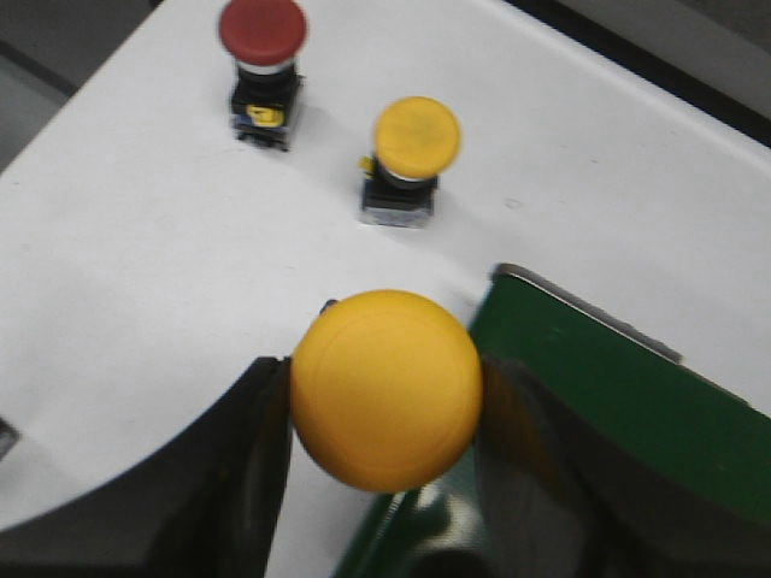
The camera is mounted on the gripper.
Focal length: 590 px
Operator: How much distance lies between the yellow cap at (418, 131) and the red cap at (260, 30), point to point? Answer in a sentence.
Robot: The yellow cap at (418, 131) and the red cap at (260, 30) sit about 8.0 cm from each other.
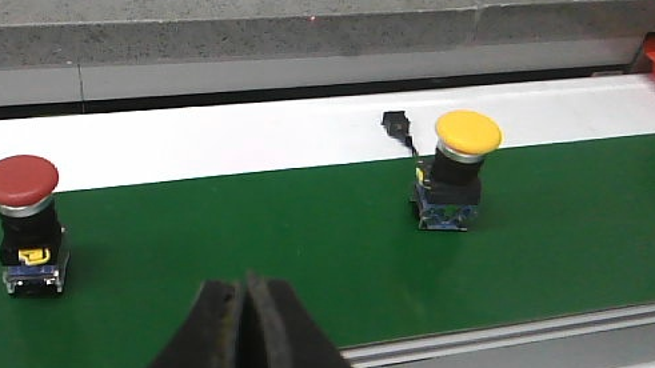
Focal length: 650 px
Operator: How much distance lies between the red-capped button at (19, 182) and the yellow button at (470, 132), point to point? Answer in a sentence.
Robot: The red-capped button at (19, 182) and the yellow button at (470, 132) sit about 25.7 cm from each other.
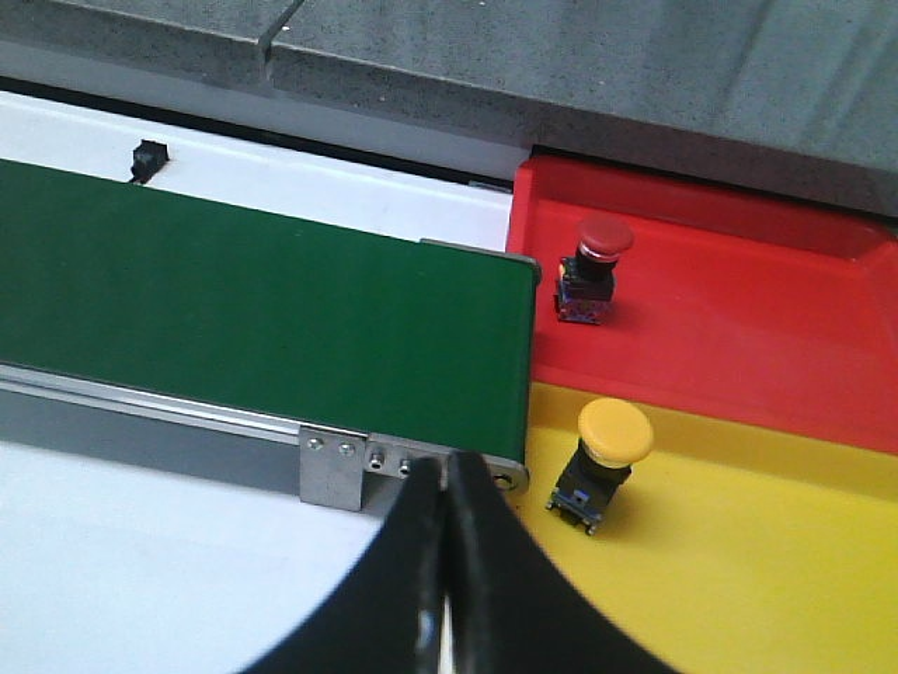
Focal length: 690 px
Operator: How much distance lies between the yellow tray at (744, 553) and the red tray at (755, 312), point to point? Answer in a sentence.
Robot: The yellow tray at (744, 553) and the red tray at (755, 312) sit about 21.3 cm from each other.
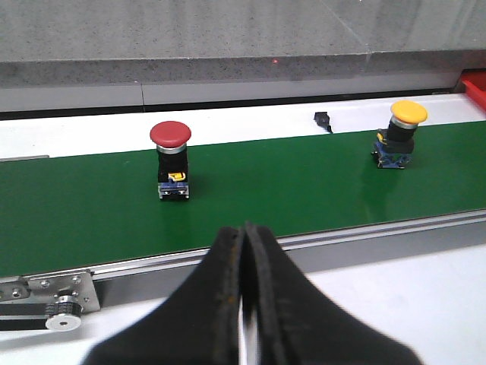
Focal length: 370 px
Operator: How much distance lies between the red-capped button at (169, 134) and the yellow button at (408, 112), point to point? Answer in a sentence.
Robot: The red-capped button at (169, 134) and the yellow button at (408, 112) sit about 25.4 cm from each other.
